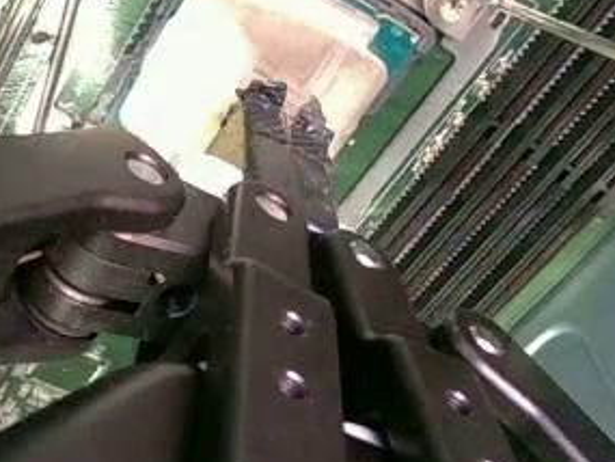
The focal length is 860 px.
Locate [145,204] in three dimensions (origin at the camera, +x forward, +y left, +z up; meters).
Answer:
(0.106, 0.020, 0.003)

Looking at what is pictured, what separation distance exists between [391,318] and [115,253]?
38 mm

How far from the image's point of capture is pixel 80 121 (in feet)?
0.572

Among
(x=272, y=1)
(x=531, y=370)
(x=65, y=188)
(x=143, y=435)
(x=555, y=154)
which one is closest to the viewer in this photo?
(x=143, y=435)

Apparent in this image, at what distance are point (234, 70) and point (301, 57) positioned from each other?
0.52 inches

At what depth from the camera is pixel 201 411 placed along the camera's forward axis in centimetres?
8.2

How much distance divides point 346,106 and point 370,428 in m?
0.087

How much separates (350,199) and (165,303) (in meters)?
0.085

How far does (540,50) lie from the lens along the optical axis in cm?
17.6

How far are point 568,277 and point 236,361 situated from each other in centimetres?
14.3

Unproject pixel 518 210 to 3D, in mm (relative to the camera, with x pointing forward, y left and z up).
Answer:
(195, -46, 5)

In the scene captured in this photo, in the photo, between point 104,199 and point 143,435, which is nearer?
point 143,435

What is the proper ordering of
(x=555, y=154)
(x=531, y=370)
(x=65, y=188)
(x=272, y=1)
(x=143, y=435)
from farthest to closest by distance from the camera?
(x=555, y=154), (x=272, y=1), (x=531, y=370), (x=65, y=188), (x=143, y=435)

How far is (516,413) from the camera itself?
11.4 cm

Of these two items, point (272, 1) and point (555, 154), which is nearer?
point (272, 1)

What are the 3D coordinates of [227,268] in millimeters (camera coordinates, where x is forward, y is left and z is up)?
(101, 10, -4)

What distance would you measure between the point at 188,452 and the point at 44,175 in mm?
39

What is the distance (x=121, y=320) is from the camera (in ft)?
0.363

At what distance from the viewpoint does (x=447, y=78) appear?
7.03 inches

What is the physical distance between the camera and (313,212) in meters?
0.136

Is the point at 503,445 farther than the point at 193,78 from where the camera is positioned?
No

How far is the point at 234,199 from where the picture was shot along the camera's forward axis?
12.0cm

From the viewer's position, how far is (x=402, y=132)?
0.185m
